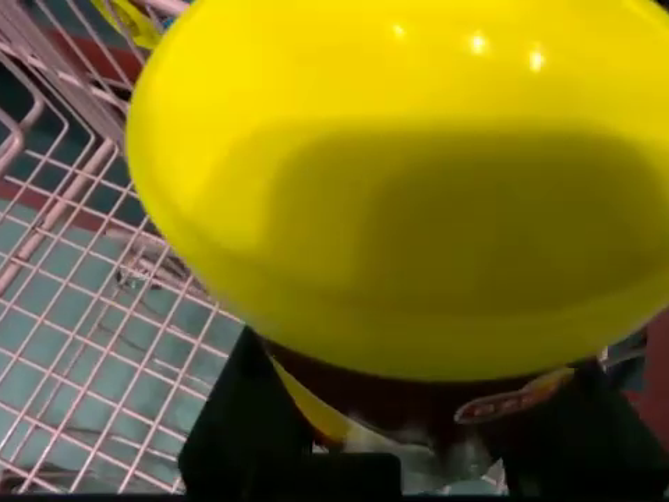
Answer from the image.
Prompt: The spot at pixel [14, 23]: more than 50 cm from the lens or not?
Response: No

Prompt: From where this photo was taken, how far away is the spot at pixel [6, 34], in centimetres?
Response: I'd say 27.3 cm.

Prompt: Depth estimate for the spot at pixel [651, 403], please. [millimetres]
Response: The camera is 133 mm from the spot at pixel [651, 403].

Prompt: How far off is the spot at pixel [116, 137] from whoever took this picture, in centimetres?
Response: Approximately 34.2 cm.

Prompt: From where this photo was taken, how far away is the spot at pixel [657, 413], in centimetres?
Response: That's 12.9 cm.

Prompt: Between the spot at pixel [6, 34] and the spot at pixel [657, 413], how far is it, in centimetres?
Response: My estimate is 36.3 cm.

